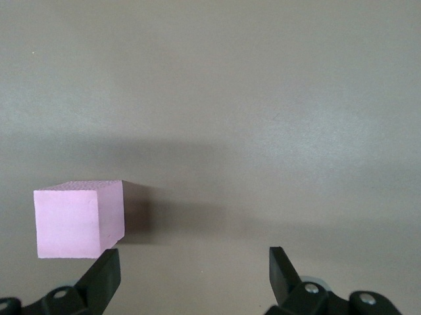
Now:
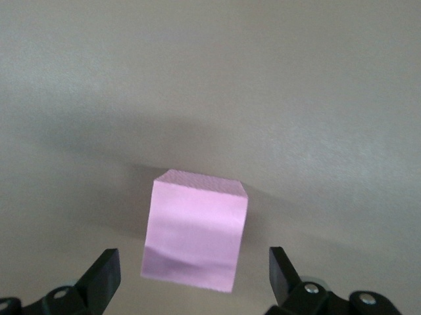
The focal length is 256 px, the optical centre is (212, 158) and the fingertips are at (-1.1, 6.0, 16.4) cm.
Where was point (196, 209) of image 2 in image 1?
[64, 205]
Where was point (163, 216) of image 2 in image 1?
[44, 214]
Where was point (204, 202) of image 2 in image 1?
[68, 199]
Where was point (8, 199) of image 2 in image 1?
out of view
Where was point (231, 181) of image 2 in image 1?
[114, 181]
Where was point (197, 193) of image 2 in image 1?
[63, 193]
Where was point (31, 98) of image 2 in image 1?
out of view
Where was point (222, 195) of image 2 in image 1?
[79, 192]
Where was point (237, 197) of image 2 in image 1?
[89, 190]
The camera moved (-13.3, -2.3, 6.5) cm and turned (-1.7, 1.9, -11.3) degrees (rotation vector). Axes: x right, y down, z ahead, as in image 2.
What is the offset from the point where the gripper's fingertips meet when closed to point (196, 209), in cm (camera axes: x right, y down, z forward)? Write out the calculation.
Match in image 1: (64, 205)
Lens distortion: small
With the camera's turn undone = (64, 205) rotated by (1.7, -1.9, 11.3) degrees = (47, 167)
Disparity in x = 47 − 196 = -149 px
Pixels from centre = 47 − 212 = -165 px
Depth = (focal length × move right − pixels from centre × move ahead) ÷ disparity = (256 × (-13.3) − (-165) × 6.5) ÷ (-149) = (-3404.8 − (-1072.5)) ÷ (-149) = -2332.3 ÷ (-149) = 15.7 cm
Right of the camera = (x − centre x) × depth ÷ focal length = (196 − 212) × 15.7 ÷ 256 = -1.0 cm
Down from the camera = (y − centre y) × depth ÷ focal length = (209 − 158) × 15.7 ÷ 256 = 3.1 cm
From the fingertips = (right, down, depth) − fingertips = (-1.0, 3.1, 15.7) − (-1.1, 6.0, 16.4) = (0.1, -2.9, -0.7) cm
Between the fingers? no
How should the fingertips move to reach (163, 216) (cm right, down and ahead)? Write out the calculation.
Match in image 1: (44, 214)
Lens distortion: small
With the camera's turn undone = (44, 214) rotated by (1.7, -1.9, 11.3) degrees = (25, 172)
Disparity in x = 25 − 163 = -138 px
Pixels from centre = 25 − 212 = -187 px
Depth = (focal length × move right − pixels from centre × move ahead) ÷ disparity = (256 × (-13.3) − (-187) × 6.5) ÷ (-138) = (-3404.8 − (-1215.5)) ÷ (-138) = -2189.3 ÷ (-138) = 15.9 cm
Right of the camera = (x − centre x) × depth ÷ focal length = (163 − 212) × 15.9 ÷ 256 = -3.0 cm
Down from the camera = (y − centre y) × depth ÷ focal length = (216 − 158) × 15.9 ÷ 256 = 3.6 cm
From the fingertips = (right, down, depth) − fingertips = (-3.0, 3.6, 15.9) − (-1.1, 6.0, 16.4) = (-1.9, -2.4, -0.5) cm
Between the fingers? no
